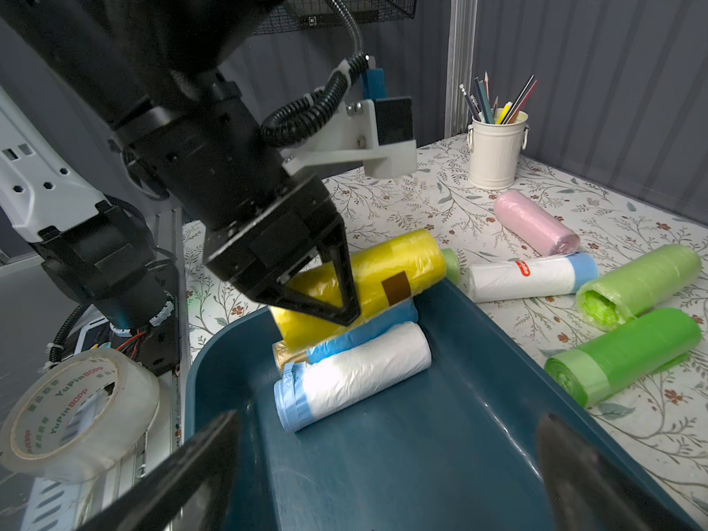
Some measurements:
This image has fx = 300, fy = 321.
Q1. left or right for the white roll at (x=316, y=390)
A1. Left.

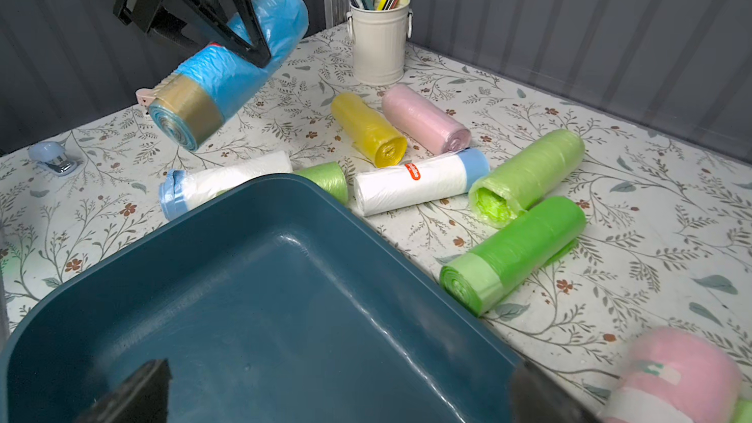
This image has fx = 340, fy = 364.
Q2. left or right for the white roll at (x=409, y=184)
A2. Right.

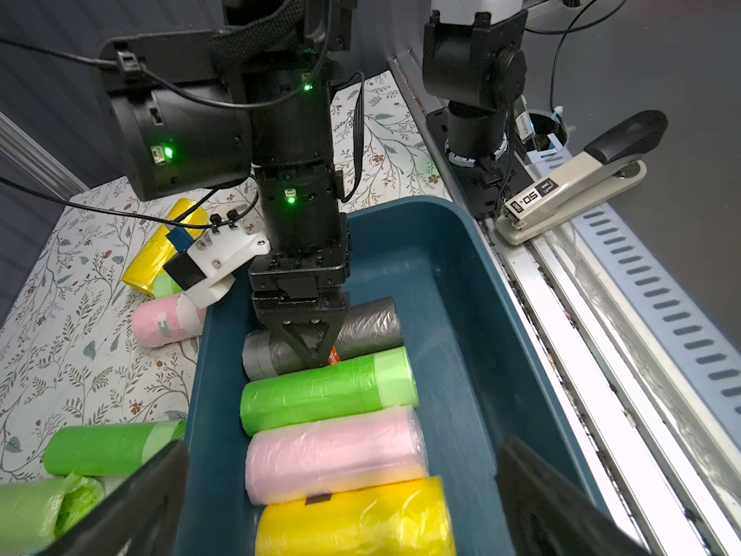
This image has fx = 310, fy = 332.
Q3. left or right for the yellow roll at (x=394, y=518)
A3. Right.

